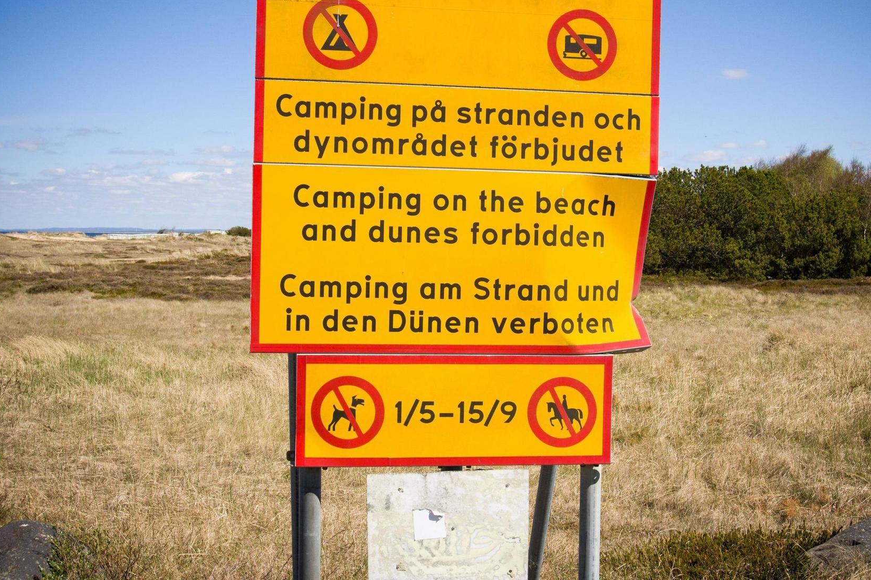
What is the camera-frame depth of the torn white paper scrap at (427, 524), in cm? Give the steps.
Opposite edges: (413, 524), (445, 525)
True size across the line of sight ≈ 11.5 cm
Size in the image = sqrt((445 - 413)^2 + (525 - 524)^2) = 32 px
Focal length ≈ 680 px
Distance from the camera = focal length * true size / size in the image = 680 * 11.5 / 32 = 244.4 cm
